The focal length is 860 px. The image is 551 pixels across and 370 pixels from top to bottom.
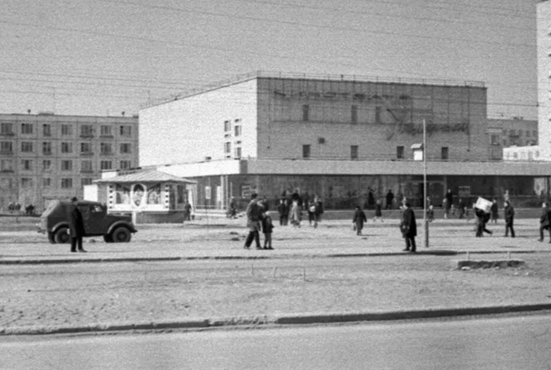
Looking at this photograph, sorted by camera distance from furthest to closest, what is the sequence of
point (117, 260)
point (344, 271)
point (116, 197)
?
1. point (116, 197)
2. point (117, 260)
3. point (344, 271)

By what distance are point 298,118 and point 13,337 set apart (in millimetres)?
67386

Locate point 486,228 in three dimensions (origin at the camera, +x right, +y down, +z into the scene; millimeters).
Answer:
(10547, 2183, 42893)

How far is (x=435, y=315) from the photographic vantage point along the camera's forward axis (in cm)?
1313

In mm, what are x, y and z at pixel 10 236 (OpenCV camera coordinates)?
(-11046, 2162, 36401)

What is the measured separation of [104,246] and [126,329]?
60.4ft

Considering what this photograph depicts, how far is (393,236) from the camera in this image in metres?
39.0

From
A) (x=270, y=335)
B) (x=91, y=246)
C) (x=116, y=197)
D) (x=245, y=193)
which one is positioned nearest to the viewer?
(x=270, y=335)

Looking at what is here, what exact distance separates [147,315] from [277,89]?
65309mm

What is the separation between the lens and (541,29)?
157 ft

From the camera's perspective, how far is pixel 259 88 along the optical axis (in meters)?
76.4

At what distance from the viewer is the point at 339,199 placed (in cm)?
6997

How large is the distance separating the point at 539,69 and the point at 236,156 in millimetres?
36350

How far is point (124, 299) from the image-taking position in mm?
14612

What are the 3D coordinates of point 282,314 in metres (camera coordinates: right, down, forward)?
(0.11, 1.90, 12.72)

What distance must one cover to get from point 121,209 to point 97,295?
39627mm

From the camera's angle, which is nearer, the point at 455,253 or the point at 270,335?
the point at 270,335

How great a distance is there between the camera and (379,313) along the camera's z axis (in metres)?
12.9

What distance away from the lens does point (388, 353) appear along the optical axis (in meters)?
10.1

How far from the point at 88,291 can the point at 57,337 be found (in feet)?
13.8

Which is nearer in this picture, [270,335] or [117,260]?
[270,335]

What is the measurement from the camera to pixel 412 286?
16.4 meters

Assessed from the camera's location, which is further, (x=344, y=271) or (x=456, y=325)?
(x=344, y=271)
